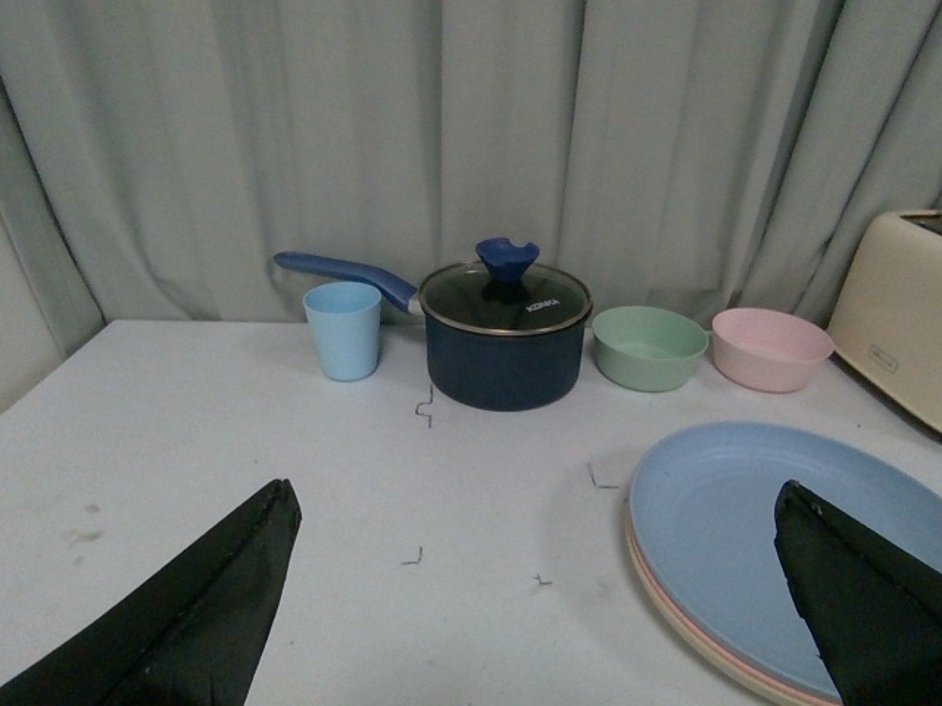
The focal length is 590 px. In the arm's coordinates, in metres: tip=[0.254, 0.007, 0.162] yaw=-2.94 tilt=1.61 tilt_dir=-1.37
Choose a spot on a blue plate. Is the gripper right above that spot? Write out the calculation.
Blue plate: pixel (704, 489)
Spot straight below the gripper: below the image
Offset right in the image ≈ 0.183 m
Offset up in the image ≈ 0.274 m
Image right, in the arm's axes = (cos(yaw), sin(yaw)) = (cos(-2.94), sin(-2.94)) = (-0.980, -0.200)
Image up, in the arm's axes = (-sin(yaw), cos(yaw)) = (0.200, -0.980)
Move = offset right * image right + offset up * image up = 0.183 * (-0.980, -0.200) + 0.274 * (0.200, -0.980) = (-0.125, -0.305) m
Goal = tip + move = (0.254, 0.007) + (-0.125, -0.305) = (0.129, -0.298) m
Length of the move = sqrt((-0.125)^2 + (-0.305)^2) = 0.330 m
Lined up (within 0.02 m)? 0.330 >= 0.02, so no
